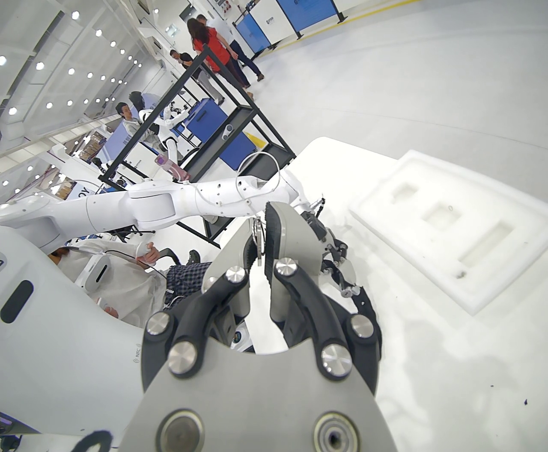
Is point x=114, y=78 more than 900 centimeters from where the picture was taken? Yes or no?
No
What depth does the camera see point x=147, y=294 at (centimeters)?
About 86.0 centimeters
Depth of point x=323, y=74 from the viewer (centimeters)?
About 244.4 centimeters
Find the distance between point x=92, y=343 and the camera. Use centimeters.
About 31.8 centimeters
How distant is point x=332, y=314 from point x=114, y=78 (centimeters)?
About 726.8 centimeters
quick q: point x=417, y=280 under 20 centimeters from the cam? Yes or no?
No
